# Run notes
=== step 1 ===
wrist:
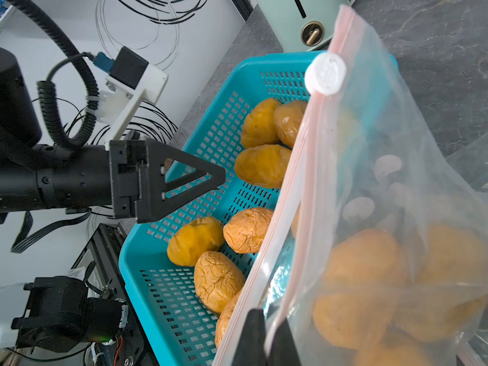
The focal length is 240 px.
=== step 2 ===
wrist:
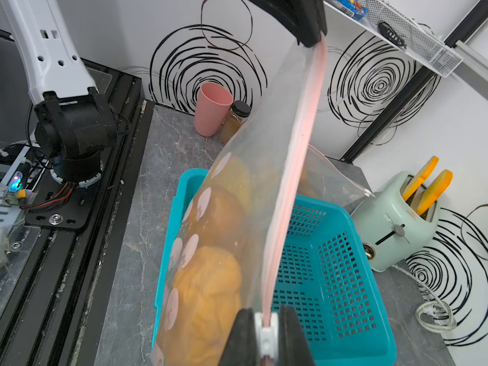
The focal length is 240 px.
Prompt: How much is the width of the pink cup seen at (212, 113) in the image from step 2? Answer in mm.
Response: 72

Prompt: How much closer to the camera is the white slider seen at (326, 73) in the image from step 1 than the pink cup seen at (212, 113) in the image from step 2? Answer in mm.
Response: 459

